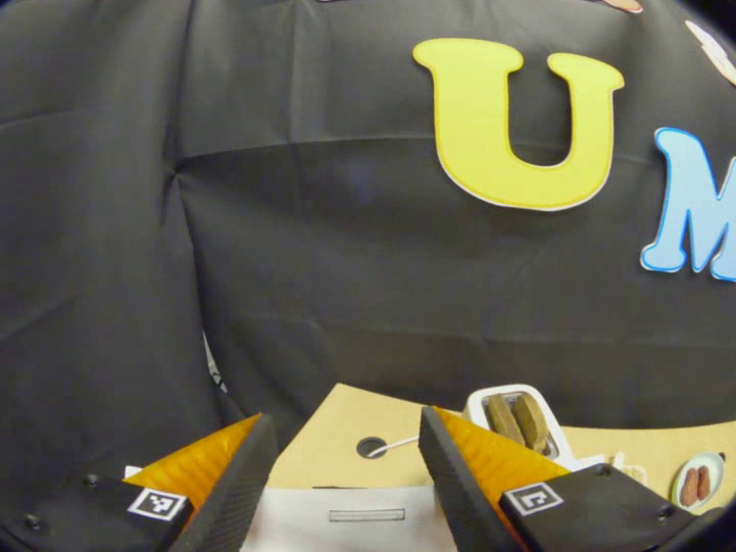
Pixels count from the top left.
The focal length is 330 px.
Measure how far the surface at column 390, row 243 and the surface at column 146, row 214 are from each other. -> ~0.519 metres
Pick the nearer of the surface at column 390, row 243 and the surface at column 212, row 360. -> The closer one is the surface at column 390, row 243.
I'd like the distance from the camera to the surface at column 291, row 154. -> 0.558 metres from the camera.
